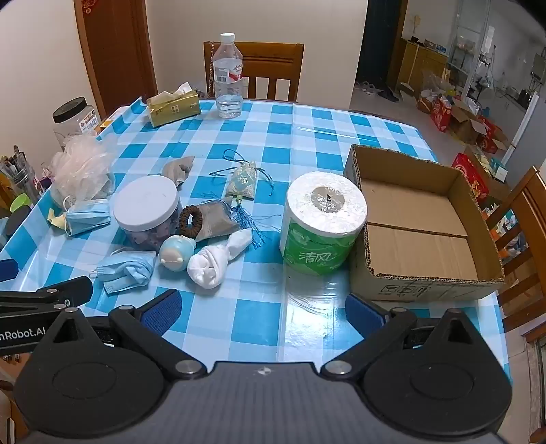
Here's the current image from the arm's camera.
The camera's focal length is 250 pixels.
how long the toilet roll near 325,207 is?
5.2 inches
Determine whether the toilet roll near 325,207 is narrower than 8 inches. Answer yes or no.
yes
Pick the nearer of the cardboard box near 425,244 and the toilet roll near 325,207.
the toilet roll
